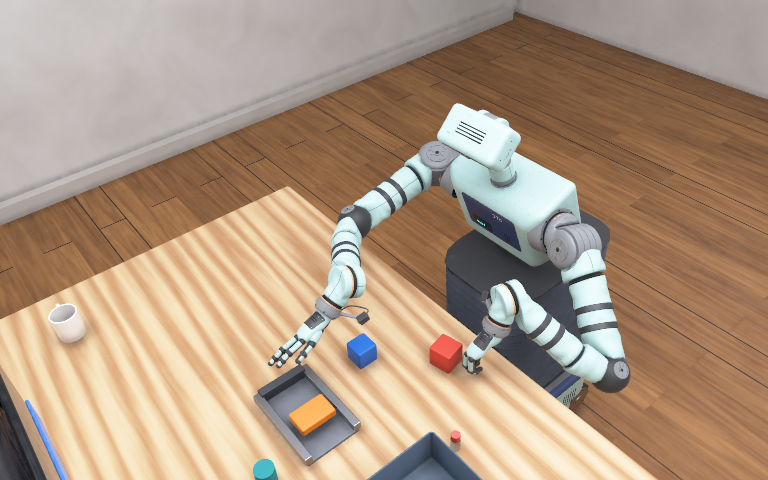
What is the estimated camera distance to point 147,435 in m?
1.472

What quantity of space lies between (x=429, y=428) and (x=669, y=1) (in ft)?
12.502

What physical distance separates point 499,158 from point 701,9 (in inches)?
133.45

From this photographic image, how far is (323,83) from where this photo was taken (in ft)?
13.928

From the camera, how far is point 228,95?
394.5 cm

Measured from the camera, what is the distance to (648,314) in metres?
2.686

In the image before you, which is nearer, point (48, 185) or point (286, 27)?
point (48, 185)

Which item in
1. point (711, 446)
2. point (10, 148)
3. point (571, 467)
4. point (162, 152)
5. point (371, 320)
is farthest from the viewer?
point (162, 152)

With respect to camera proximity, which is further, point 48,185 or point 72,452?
point 48,185

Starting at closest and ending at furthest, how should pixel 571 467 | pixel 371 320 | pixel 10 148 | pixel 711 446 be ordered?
1. pixel 571 467
2. pixel 371 320
3. pixel 711 446
4. pixel 10 148

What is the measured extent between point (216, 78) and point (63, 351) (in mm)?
2497

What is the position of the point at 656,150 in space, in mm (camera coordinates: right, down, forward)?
(1516, -498, 3616)

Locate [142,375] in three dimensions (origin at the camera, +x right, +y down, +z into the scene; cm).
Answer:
(-59.6, 33.5, 160.5)

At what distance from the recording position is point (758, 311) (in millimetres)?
2671

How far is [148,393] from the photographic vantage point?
156.2cm

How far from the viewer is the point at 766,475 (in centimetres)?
212.4

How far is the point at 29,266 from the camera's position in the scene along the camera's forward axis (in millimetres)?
3100

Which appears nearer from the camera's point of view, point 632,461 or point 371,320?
point 632,461

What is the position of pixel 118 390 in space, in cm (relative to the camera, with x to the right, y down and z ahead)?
(-64.2, 36.4, 157.3)

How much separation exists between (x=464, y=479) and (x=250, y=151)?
2847 mm

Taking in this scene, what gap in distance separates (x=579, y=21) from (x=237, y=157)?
277.4cm

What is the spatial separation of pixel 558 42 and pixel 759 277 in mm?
2550

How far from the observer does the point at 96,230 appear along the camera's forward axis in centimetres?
329.1
